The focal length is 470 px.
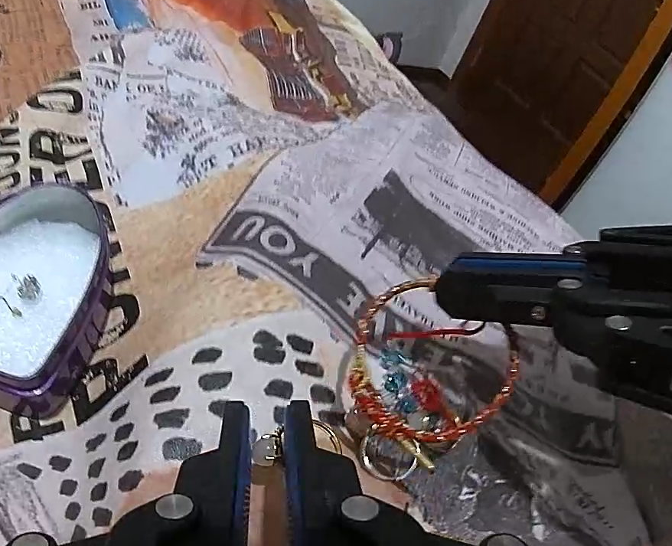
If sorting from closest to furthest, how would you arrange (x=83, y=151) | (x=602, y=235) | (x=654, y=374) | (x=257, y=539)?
(x=654, y=374) < (x=257, y=539) < (x=602, y=235) < (x=83, y=151)

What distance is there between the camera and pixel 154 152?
0.863 ft

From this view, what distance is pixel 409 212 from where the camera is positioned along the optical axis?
0.280m

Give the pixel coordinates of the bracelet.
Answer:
[430,372]

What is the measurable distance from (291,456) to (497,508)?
91mm

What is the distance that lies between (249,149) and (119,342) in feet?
0.438

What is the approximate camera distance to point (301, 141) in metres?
0.286

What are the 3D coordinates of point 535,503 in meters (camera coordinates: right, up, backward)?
(0.075, -0.080, -0.144)

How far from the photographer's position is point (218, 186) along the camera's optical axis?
24.0 cm

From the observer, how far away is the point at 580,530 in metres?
0.134

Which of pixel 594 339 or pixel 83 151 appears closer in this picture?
pixel 594 339

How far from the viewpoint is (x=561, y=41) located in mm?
1587

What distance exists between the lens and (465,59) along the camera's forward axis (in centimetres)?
199.8

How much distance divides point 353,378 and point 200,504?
0.320 ft

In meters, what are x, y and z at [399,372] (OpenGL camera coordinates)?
(0.025, -0.038, -0.179)

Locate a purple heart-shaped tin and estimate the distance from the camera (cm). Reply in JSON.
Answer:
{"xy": [5, 295], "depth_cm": 15.8}

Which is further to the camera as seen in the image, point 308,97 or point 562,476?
point 308,97

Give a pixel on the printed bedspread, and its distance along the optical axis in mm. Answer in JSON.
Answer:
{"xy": [346, 188], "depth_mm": 256}

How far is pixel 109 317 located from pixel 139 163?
0.107 metres

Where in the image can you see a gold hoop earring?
(269, 446)

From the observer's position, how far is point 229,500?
0.256 ft
